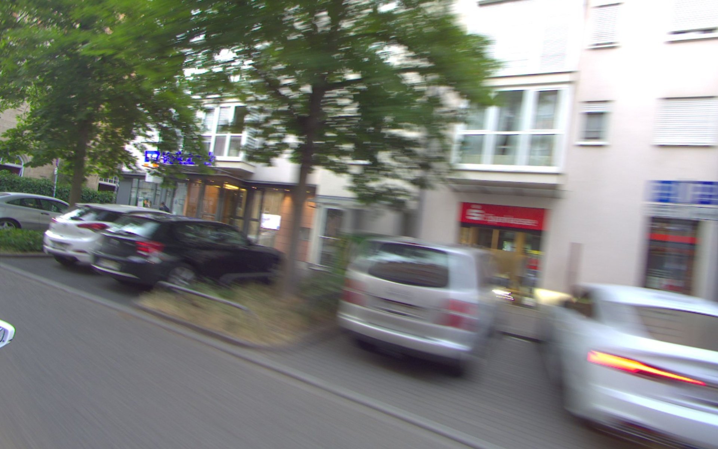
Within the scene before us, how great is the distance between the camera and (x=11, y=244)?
8.61 m

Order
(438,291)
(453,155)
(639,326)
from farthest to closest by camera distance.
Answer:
(453,155)
(438,291)
(639,326)

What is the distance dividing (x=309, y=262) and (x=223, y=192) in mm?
5435

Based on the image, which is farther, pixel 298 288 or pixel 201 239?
pixel 201 239

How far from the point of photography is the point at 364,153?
26.0ft

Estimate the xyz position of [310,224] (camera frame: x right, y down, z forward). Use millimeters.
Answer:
(-2000, -382, 14590)

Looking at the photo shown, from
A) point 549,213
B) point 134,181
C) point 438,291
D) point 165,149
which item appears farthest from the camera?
point 134,181

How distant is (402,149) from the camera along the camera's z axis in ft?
20.8

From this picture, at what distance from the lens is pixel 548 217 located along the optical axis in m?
11.0

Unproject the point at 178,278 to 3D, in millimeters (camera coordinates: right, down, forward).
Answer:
(-3304, 769, 6709)

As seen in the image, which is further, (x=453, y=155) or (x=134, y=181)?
(x=134, y=181)

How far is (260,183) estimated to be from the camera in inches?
599

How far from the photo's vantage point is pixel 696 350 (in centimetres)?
302

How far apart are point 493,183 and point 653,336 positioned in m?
8.46

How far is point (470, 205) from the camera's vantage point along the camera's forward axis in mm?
12019

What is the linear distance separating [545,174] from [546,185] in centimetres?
37

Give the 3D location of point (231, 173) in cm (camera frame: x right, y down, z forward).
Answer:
(-597, -272, 1704)

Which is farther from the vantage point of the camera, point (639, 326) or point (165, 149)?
point (165, 149)

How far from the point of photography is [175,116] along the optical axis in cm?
1026

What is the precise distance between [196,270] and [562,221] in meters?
9.86

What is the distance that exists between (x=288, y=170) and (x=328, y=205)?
3.11 meters

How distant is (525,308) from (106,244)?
10646 millimetres

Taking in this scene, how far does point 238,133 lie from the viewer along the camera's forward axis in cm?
837
